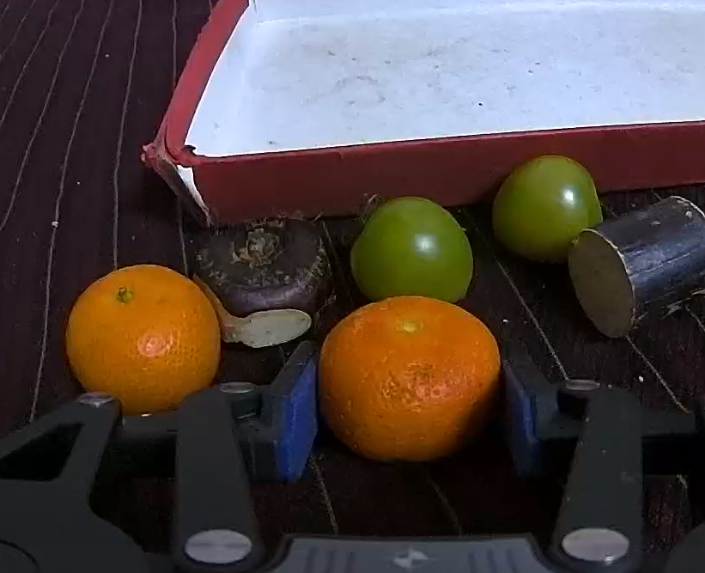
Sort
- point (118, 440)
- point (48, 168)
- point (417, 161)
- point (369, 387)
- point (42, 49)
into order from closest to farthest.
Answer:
1. point (118, 440)
2. point (369, 387)
3. point (417, 161)
4. point (48, 168)
5. point (42, 49)

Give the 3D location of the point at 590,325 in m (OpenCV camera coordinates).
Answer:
(0.069, 0.012, 0.179)

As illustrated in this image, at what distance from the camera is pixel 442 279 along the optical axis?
0.174 meters

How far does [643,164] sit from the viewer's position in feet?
0.667

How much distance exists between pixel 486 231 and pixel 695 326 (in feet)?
0.246

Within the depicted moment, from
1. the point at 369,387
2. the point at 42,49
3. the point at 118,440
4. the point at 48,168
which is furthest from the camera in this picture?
the point at 42,49

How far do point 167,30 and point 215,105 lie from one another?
13.9 cm

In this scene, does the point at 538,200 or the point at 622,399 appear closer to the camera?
the point at 622,399

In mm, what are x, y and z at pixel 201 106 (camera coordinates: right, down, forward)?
(-61, -71, 246)

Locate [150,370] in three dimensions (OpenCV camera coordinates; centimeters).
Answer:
(-5.0, 2.1, 15.3)

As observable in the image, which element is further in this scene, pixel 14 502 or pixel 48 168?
pixel 48 168

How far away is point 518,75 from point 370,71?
71 millimetres

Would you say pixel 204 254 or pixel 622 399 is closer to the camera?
pixel 622 399

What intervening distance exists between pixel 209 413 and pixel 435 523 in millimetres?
64

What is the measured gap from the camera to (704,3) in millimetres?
335

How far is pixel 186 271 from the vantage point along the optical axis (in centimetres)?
20.7

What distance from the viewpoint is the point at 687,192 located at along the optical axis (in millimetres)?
215

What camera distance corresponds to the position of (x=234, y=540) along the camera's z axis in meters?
0.068

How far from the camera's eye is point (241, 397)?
0.111m

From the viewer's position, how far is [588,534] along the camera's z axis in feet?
0.212

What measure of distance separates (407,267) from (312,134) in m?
0.109

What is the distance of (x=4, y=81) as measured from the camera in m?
0.333

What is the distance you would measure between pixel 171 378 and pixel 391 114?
159 millimetres
